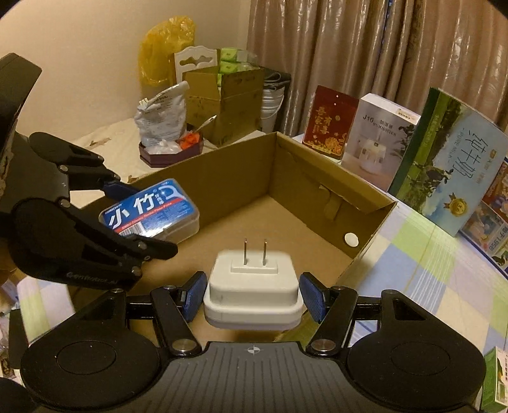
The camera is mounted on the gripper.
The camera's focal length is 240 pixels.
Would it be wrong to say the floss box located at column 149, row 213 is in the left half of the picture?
no
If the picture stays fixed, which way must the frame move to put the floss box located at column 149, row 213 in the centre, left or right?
left
